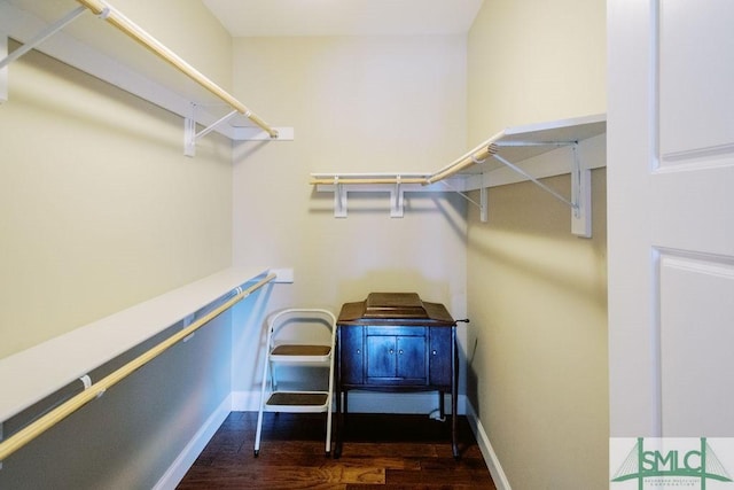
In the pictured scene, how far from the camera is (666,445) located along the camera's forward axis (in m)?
0.64

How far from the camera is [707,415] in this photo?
560 millimetres

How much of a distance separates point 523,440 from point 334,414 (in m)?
1.26

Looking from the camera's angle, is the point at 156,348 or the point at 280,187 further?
the point at 280,187

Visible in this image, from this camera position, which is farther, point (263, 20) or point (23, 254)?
point (263, 20)

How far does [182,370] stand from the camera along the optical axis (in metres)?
1.94

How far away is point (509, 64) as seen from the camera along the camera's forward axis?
1.69 metres

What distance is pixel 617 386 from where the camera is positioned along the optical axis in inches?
29.9

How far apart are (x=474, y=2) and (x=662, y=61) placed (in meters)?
1.76

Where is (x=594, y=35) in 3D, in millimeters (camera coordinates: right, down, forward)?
(594, -548, 1016)

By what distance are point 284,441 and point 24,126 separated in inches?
75.2

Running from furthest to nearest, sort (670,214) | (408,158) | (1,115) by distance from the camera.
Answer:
(408,158), (1,115), (670,214)

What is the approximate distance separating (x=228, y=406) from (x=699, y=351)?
2.56 m

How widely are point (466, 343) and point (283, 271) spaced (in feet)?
4.17

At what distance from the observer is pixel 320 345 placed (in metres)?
2.49

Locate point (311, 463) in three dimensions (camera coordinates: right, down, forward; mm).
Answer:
(-290, 1138, 2031)

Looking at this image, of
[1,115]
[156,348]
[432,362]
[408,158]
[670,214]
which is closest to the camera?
[670,214]

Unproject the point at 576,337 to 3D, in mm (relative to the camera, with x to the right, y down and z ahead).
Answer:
(619, 275, 1151)

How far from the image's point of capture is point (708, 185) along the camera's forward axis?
543 millimetres

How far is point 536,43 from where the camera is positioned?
55.2 inches

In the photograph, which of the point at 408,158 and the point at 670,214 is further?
the point at 408,158

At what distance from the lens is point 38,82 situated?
1080 millimetres

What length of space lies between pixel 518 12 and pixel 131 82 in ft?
5.02
